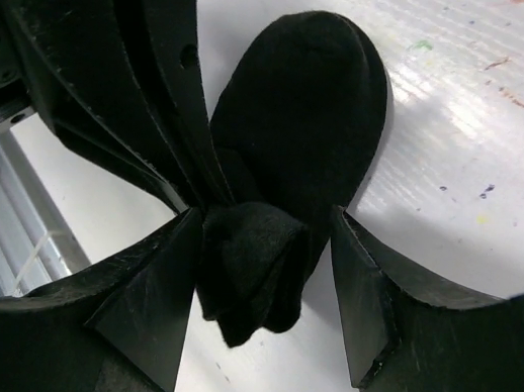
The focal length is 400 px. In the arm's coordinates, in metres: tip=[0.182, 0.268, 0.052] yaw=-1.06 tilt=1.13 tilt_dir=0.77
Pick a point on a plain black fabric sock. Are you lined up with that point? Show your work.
Plain black fabric sock: at (297, 121)
Going straight down, the gripper lands at: (264, 219)
Gap right in the image ≈ -0.001 m
Gap up in the image ≈ 0.046 m
Image right, in the arm's axes = (cos(yaw), sin(yaw)) = (cos(-1.06), sin(-1.06)) = (0.489, -0.872)
Image up, in the arm's axes = (-sin(yaw), cos(yaw)) = (0.872, 0.489)
Move = gap right * image right + gap up * image up = -0.001 * (0.489, -0.872) + 0.046 * (0.872, 0.489) = (0.040, 0.023) m
Target = tip + move = (0.182, 0.268) + (0.040, 0.023) = (0.222, 0.291) m
Distance to move = sqrt(0.040^2 + 0.023^2) = 0.046 m
Lined up (within 0.02 m)? 0.046 >= 0.02, so no
